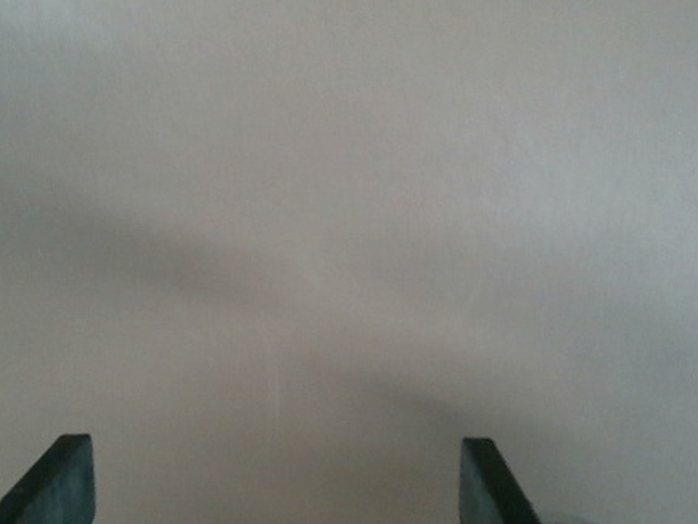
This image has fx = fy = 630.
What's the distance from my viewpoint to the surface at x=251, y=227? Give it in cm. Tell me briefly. The surface at x=251, y=227 is at a depth of 29 cm.
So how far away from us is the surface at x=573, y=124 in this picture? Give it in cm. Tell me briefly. The scene depth at the surface at x=573, y=124 is 29 cm.
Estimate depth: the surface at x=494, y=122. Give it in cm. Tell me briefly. The surface at x=494, y=122 is at a depth of 29 cm.
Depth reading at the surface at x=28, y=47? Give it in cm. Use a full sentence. Looking through the camera, the surface at x=28, y=47 is about 27 cm away.
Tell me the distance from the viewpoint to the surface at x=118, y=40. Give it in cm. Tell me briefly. The scene depth at the surface at x=118, y=40 is 27 cm.
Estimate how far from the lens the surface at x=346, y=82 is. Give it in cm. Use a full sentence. In this image, the depth of the surface at x=346, y=82 is roughly 28 cm.
